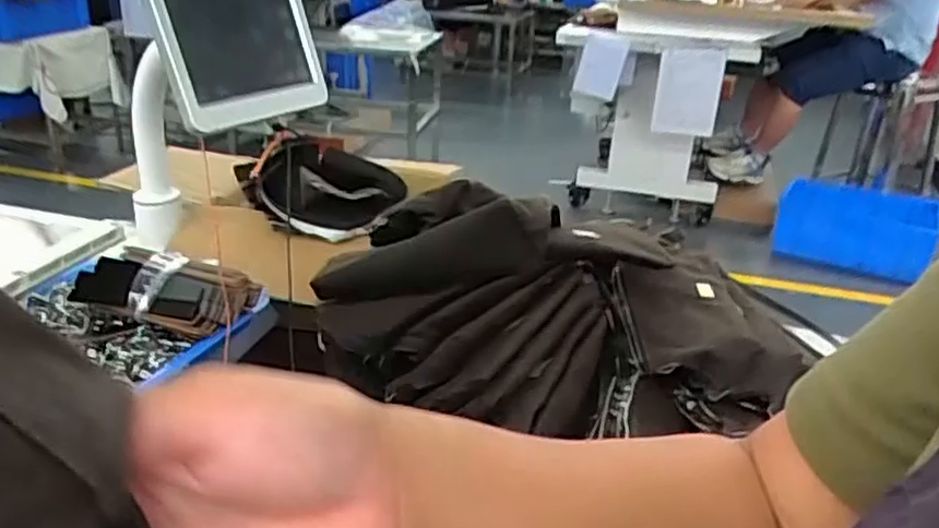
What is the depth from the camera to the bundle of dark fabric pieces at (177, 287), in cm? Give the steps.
Edge pixels: (82, 270), (238, 318)
Actual size across the line of sight: about 14.6 cm
Size in the image = sqrt((238 - 82)^2 + (318 - 270)^2) = 163 px
Focal length: about 750 px
Depth = focal length * actual size / size in the image = 750 * 14.6 / 163 = 67.2 cm
